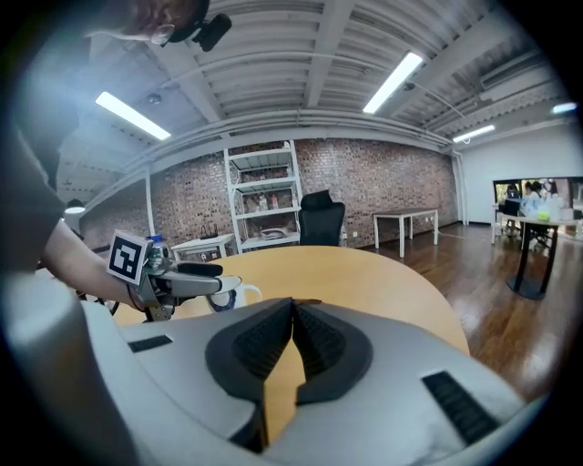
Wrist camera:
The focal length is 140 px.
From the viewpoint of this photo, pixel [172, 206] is 2.3m away.
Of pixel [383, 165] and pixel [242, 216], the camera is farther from pixel [383, 165].
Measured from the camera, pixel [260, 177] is 2.2m away.
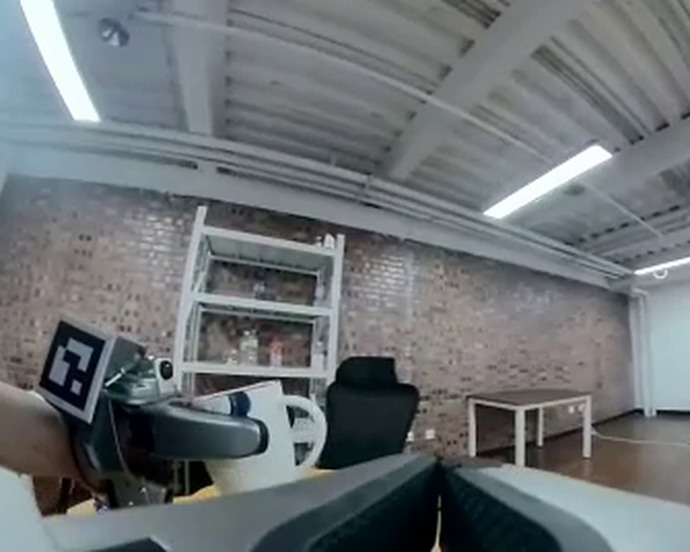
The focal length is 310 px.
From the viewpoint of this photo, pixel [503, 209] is 2.3m away.
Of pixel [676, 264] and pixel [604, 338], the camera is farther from pixel [604, 338].
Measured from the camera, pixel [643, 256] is 3.6m away.
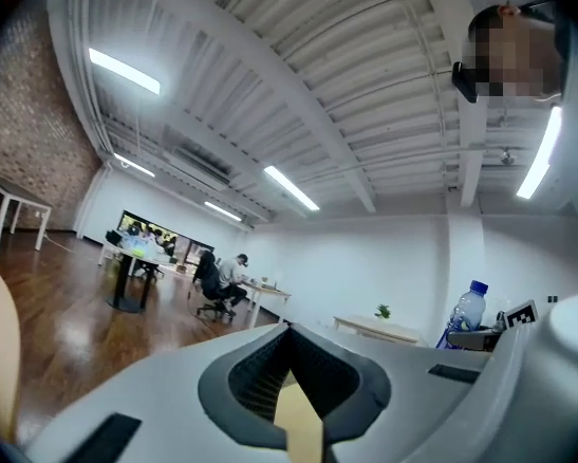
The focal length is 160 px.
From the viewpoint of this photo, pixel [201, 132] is 2.3m away.
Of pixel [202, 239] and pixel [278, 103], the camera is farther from pixel [202, 239].
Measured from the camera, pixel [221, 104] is 1.9m away.
